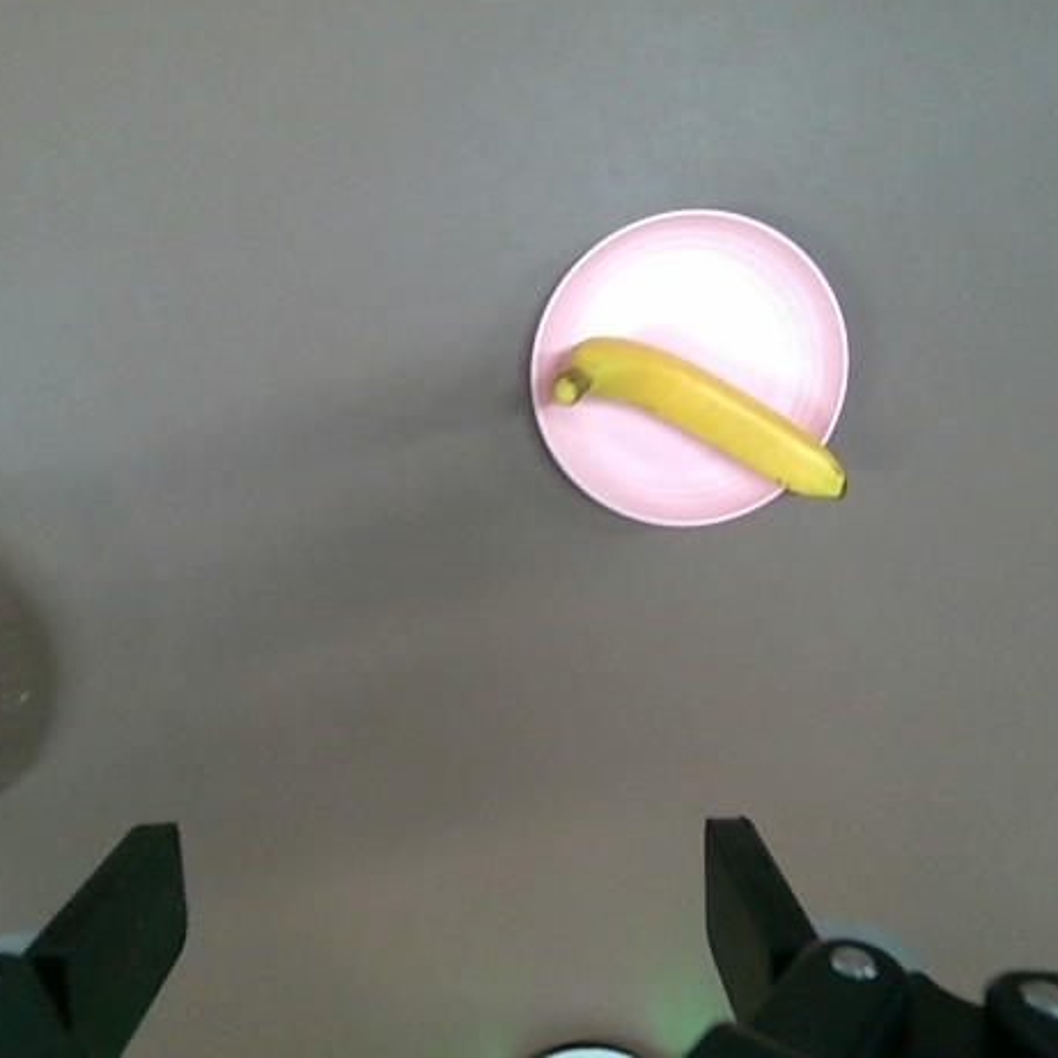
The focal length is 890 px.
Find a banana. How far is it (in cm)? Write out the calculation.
Pixel: (705, 411)
Edge pixels: (568, 360), (836, 462)
Span in pixels = sqrt((836 - 568)^2 + (462 - 360)^2) = 287 px
Real span: about 17.4 cm
Depth = focal length * real span / span in pixels = 890 * 17.4 / 287 = 54.0 cm
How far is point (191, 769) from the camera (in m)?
0.669
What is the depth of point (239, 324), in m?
0.582
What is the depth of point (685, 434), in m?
0.580
